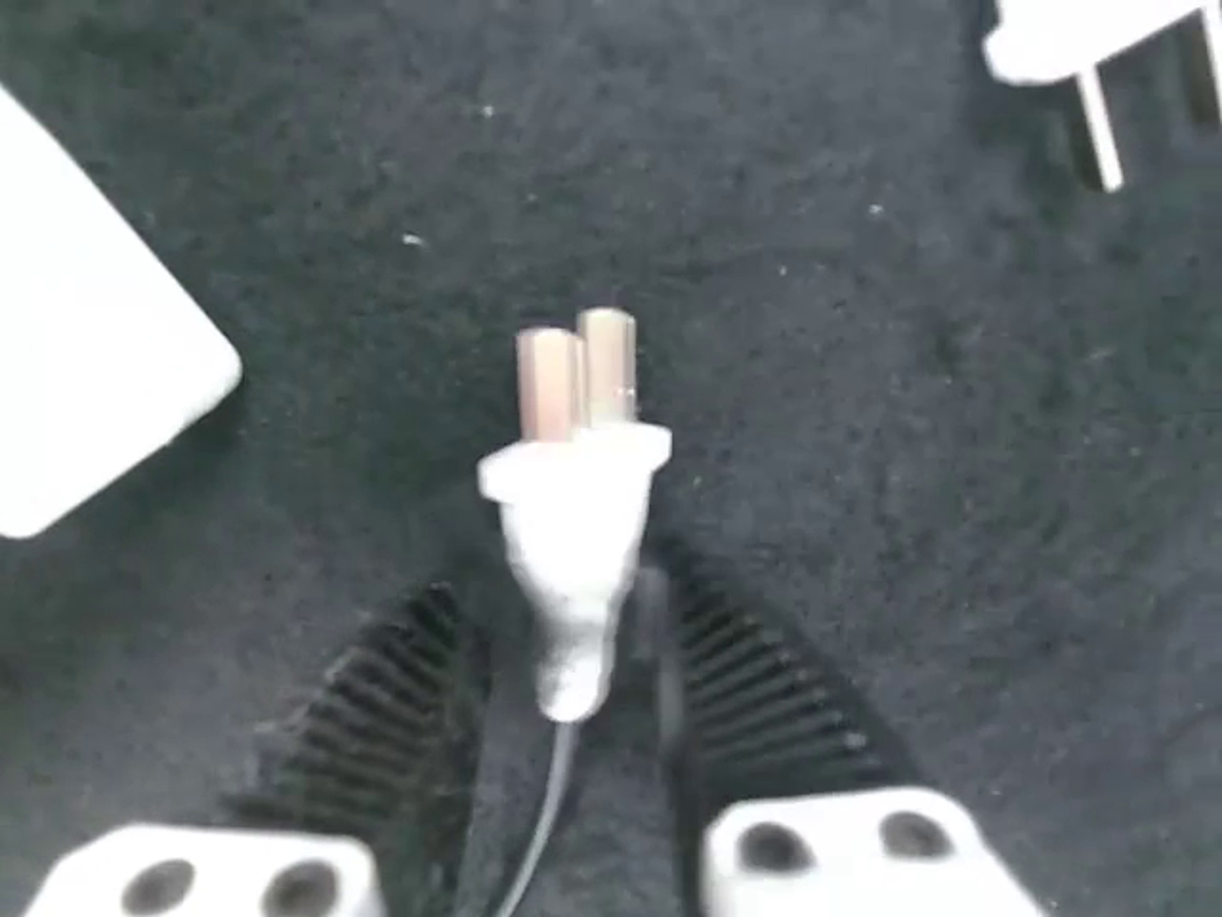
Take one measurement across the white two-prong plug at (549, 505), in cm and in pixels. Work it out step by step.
Real size: about 2.1 cm
Endpoints: (479, 487), (642, 530)
Size in the image = sqrt((642 - 479)^2 + (530 - 487)^2) = 169 px
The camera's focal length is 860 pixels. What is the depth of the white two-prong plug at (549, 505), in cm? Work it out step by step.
Depth = focal length * real size / size in the image = 860 * 2.1 / 169 = 10.7 cm
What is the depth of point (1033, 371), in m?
0.110
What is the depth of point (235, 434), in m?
0.113
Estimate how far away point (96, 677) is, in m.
0.130
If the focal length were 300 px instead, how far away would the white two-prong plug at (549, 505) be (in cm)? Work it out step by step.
Depth = focal length * real size / size in the image = 300 * 2.1 / 169 = 3.7 cm
